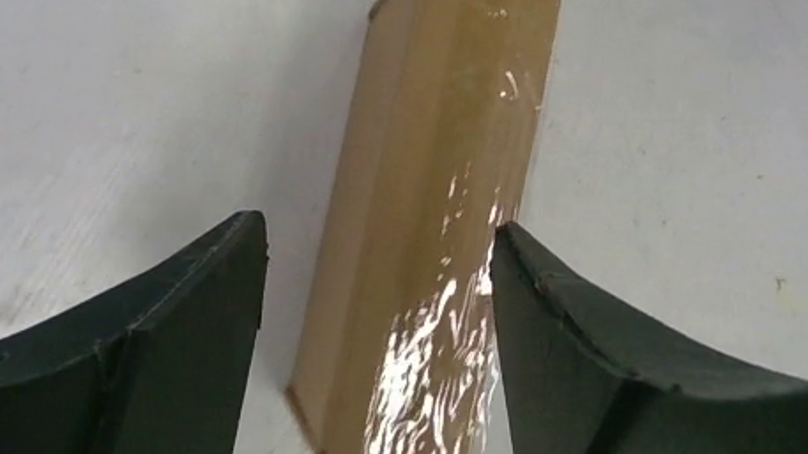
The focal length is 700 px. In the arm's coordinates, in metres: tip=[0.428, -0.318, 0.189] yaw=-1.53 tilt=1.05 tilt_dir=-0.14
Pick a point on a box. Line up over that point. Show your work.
Box: pixel (389, 384)
Spot straight below the gripper: (278, 239)
Gap right in the picture ≈ 0.028 m
Gap up in the picture ≈ -0.048 m
Picture right, in the arm's axes = (cos(yaw), sin(yaw)) = (cos(-1.53), sin(-1.53)) = (0.041, -0.999)
Picture up, in the arm's axes = (-sin(yaw), cos(yaw)) = (0.999, 0.041)
Move = gap right · picture right + gap up · picture up = 0.028 · (0.041, -0.999) + (-0.048) · (0.999, 0.041) = (-0.047, -0.030) m
New position = tip + move = (0.428, -0.318) + (-0.047, -0.030) = (0.381, -0.348) m
Distance to move = √((-0.047)² + (-0.030)²) = 0.056 m
Lined up before moving (within 0.02 m)? 0.056 ≥ 0.02, so no
